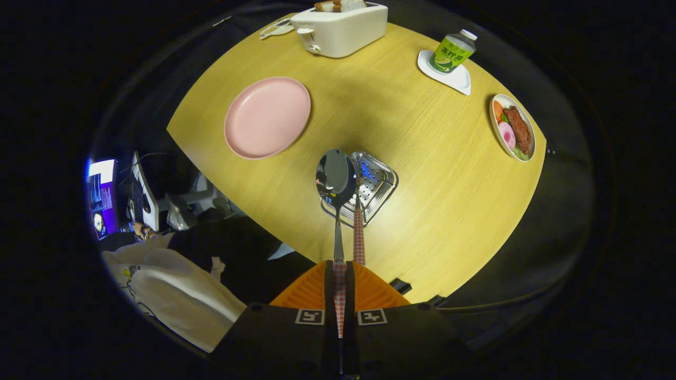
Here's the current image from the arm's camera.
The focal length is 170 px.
The segment joining the table @ (449, 200) and the pink plate @ (267, 117) has a length of 42 centimetres.
In camera coordinates, the table @ (449, 200) has a depth of 30 centimetres.
Point (313, 200) lies at roughly 33 centimetres from the camera.
The distance from the camera to point (384, 309) is 7 centimetres.
The vector from point (463, 280) to point (276, 130) has a length of 61 centimetres.
